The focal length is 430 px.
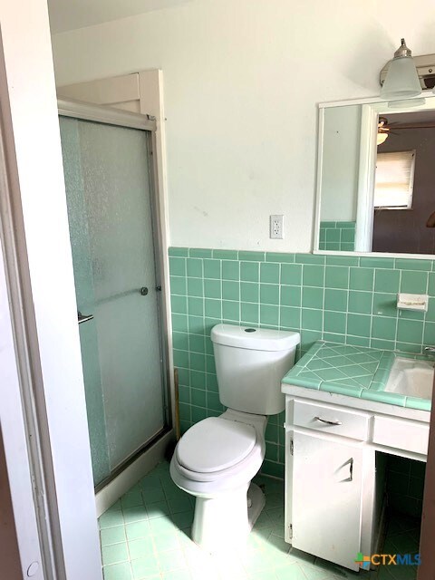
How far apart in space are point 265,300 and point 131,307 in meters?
0.66

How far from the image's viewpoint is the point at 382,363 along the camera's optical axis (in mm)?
1730

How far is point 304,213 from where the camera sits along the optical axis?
6.30 ft

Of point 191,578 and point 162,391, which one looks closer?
point 191,578

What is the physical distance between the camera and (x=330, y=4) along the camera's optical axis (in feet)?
5.57

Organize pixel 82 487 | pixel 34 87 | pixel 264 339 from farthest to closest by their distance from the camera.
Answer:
pixel 264 339 > pixel 82 487 > pixel 34 87

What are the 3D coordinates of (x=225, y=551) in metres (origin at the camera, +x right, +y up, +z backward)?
(0.03, -1.09, -1.80)

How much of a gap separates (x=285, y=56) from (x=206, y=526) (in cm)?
198

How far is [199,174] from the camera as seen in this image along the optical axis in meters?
2.11

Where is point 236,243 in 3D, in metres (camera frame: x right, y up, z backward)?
(0.09, 0.23, -2.09)

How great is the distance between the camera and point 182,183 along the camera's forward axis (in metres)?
2.17

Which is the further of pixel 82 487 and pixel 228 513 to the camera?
pixel 228 513

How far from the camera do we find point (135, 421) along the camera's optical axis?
87.7 inches

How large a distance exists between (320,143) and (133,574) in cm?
190

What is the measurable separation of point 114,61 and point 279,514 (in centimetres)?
233

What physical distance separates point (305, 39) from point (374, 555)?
207 cm

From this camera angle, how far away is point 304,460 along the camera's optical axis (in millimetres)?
1635

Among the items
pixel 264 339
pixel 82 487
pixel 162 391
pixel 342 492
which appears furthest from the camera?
pixel 162 391

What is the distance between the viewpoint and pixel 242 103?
1946 mm

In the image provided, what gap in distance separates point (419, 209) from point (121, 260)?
131cm

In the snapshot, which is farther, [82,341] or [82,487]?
[82,341]

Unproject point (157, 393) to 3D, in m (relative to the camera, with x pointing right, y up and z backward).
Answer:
(-0.33, -0.57, -2.38)

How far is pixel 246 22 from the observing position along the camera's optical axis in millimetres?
1855
